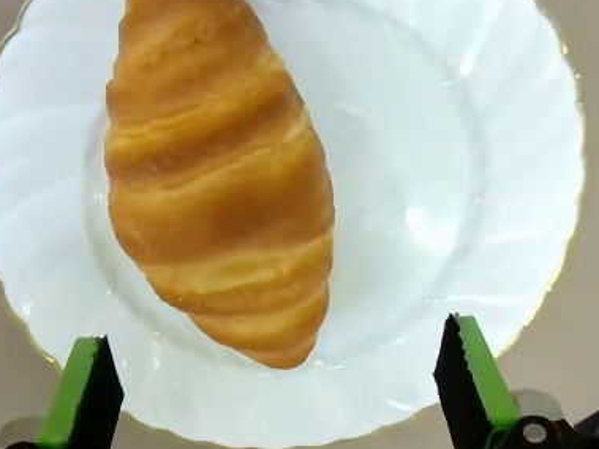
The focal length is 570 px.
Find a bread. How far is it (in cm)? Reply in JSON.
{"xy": [220, 181], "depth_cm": 15.0}
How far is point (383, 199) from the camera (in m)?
0.198
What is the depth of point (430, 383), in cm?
22.5
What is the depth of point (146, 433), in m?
0.247
